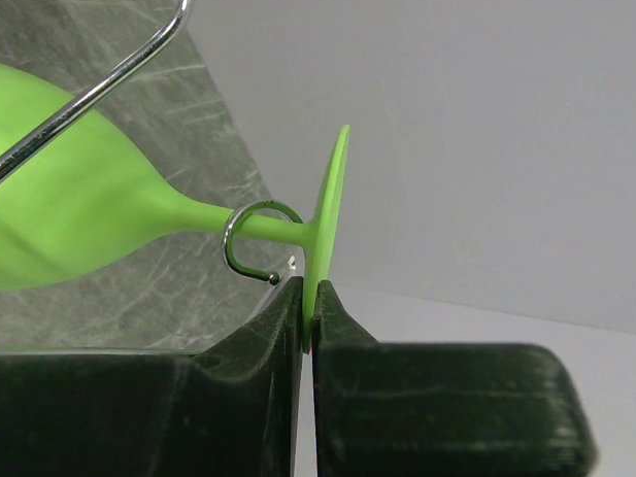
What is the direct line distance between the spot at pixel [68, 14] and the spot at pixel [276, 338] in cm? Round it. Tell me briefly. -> Looks like 43 cm.
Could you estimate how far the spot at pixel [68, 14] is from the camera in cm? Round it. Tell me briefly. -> 38 cm.
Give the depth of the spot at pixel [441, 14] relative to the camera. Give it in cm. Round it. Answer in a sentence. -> I'd say 35 cm.
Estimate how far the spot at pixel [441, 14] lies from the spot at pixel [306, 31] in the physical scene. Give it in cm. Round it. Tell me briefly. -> About 14 cm apart.
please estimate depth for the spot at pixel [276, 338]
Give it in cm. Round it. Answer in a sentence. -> The spot at pixel [276, 338] sits about 9 cm away.
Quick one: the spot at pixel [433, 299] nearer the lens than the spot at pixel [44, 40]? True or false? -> false
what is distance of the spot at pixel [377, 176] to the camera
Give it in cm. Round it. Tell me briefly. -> Roughly 50 cm from the viewpoint.
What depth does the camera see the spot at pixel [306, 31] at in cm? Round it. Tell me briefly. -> Somewhere near 42 cm.
